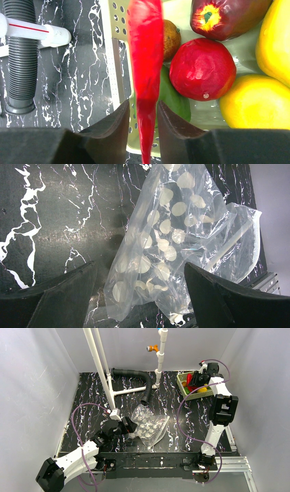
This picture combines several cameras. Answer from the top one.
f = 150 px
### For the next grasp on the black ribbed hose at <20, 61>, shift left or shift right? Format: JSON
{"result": "left"}

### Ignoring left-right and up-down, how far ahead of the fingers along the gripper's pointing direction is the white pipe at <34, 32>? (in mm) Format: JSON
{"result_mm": 140}

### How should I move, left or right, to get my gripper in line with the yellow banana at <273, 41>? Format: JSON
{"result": "right"}

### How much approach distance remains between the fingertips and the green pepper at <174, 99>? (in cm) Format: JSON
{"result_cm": 1.7}

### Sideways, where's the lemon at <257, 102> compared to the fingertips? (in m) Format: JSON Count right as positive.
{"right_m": 0.115}

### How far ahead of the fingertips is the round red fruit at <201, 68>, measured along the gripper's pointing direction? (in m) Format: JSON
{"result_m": 0.024}

